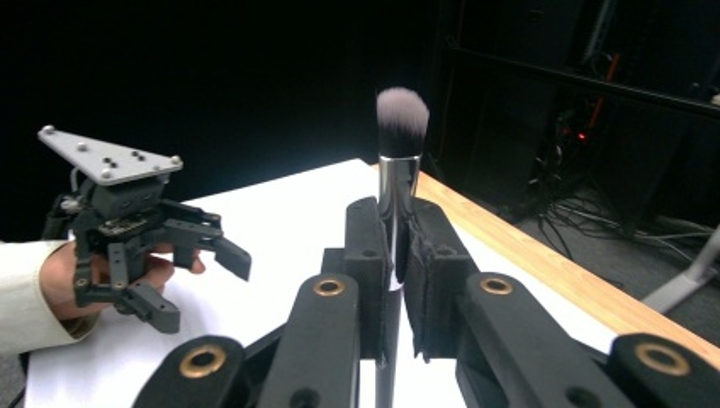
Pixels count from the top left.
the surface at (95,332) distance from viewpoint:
14.1in.
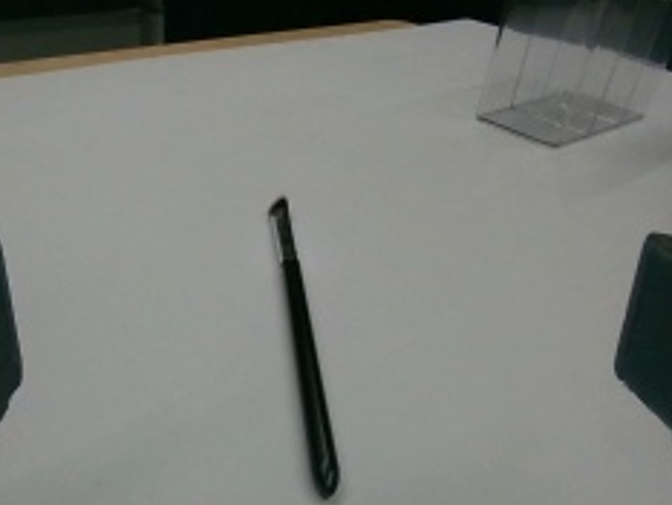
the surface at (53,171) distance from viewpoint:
11.4in.
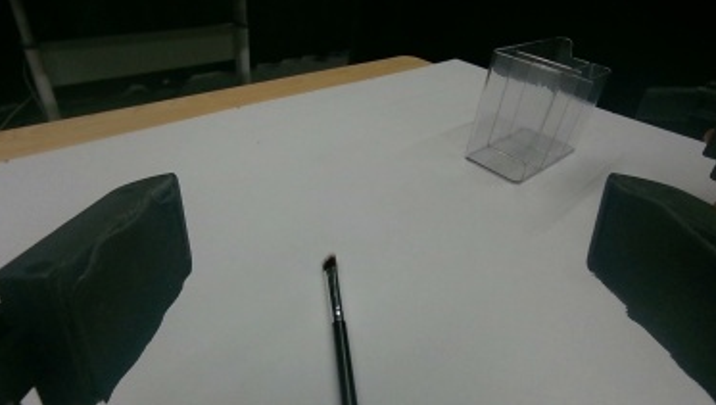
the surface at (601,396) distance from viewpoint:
8.1in.
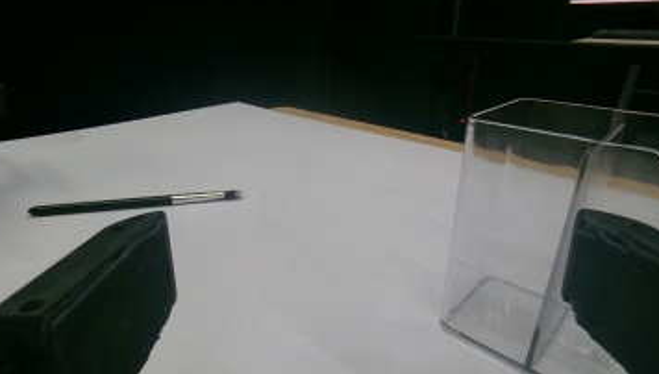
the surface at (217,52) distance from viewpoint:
47.7in.
